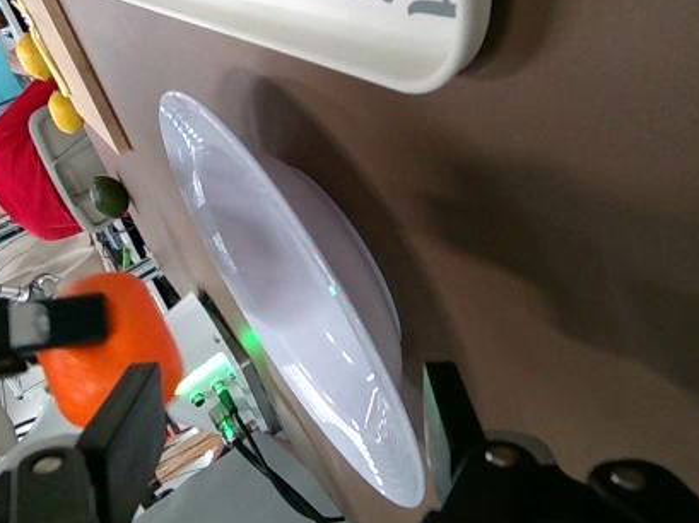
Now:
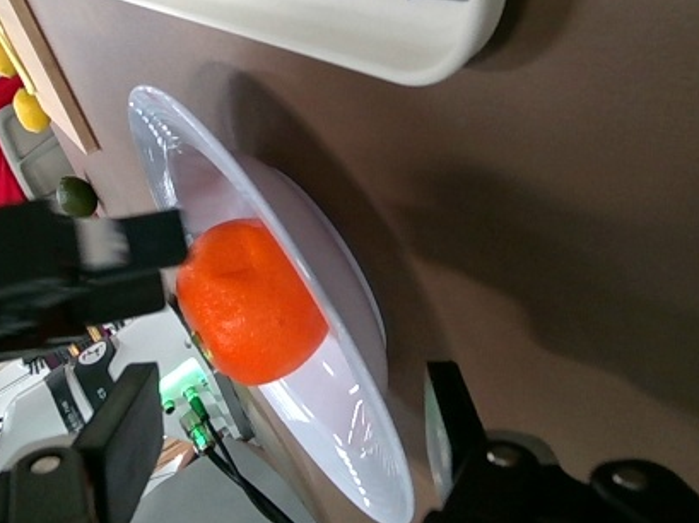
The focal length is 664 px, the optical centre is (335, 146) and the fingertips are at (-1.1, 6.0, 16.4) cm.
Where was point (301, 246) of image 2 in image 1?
[319, 243]
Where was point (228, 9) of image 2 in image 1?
[250, 21]
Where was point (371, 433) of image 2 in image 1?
[386, 418]
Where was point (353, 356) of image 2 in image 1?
[368, 344]
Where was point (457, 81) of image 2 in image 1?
[453, 89]
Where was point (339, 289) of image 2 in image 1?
[354, 282]
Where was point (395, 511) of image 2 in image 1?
[408, 491]
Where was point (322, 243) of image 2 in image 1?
[340, 240]
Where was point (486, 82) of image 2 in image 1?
[479, 90]
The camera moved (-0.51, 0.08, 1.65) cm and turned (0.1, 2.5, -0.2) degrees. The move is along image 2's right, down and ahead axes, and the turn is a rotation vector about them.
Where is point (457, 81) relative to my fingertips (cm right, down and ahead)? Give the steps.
Match in image 1: (453, 89)
Lens distortion: small
Corrected for the turn = (453, 89) rotated by (-0.1, -2.5, 0.2) degrees = (424, 91)
Shift in x = 424 − 457 = -33 px
Pixels from centre = 424 − 335 = 89 px
Depth = (focal length × move right − pixels from centre × move ahead) / shift = (664 × (-0.51) − 89 × 1.65) / (-33) = (-338.64 − 146.85) / (-33) = -485.49 / (-33) = 14.7 cm
Right of the camera = (x − centre x) × depth / focal length = (457 − 335) × 14.7 / 664 = 2.7 cm
Down from the camera = (y − centre y) × depth / focal length = (81 − 146) × 14.7 / 664 = -1.4 cm
Offset = (right, down, depth) − fingertips = (2.7, -1.4, 14.7) − (-1.1, 6.0, 16.4) = (3.8, -7.4, -1.7) cm
Between the fingers? no
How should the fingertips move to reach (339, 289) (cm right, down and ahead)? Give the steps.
Match in image 1: (354, 282)
Lens distortion: small
Corrected for the turn = (354, 282) rotated by (-0.1, -2.5, 0.2) degrees = (325, 283)
Shift in x = 325 − 339 = -14 px
Pixels from centre = 325 − 335 = -10 px
Depth = (focal length × move right − pixels from centre × move ahead) / shift = (664 × (-0.51) − (-10) × 1.65) / (-14) = (-338.64 − (-16.5)) / (-14) = -322.14 / (-14) = 23.0 cm
Right of the camera = (x − centre x) × depth / focal length = (339 − 335) × 23.0 / 664 = 0.1 cm
Down from the camera = (y − centre y) × depth / focal length = (289 − 146) × 23.0 / 664 = 5.0 cm
Offset = (right, down, depth) − fingertips = (0.1, 5.0, 23.0) − (-1.1, 6.0, 16.4) = (1.2, -1.0, 6.6) cm
Between the fingers? no
